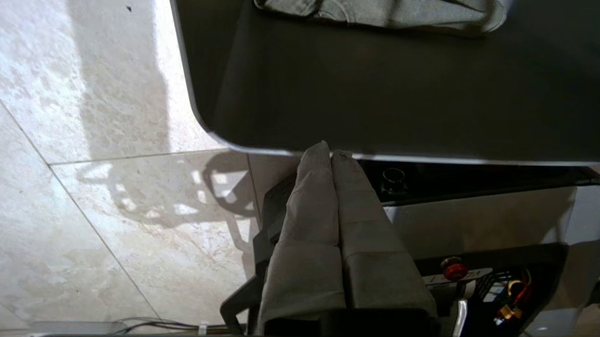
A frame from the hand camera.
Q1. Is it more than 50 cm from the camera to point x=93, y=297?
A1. yes

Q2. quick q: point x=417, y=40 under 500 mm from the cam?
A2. yes

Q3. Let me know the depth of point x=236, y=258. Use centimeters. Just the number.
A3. 73.0

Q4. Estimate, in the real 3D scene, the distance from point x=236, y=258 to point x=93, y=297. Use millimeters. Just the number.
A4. 404

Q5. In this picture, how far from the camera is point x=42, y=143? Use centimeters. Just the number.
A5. 51.0

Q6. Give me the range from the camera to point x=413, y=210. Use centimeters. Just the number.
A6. 29.9

